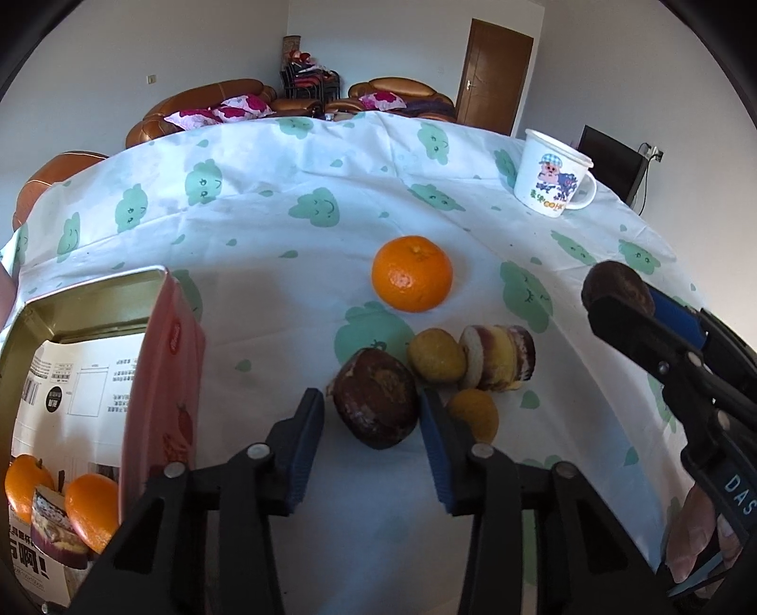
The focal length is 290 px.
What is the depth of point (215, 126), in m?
0.244
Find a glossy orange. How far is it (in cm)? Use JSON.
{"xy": [411, 274], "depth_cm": 15.1}
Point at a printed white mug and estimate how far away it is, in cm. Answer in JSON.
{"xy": [550, 171], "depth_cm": 26.2}
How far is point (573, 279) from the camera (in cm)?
21.9
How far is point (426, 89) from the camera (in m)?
2.734
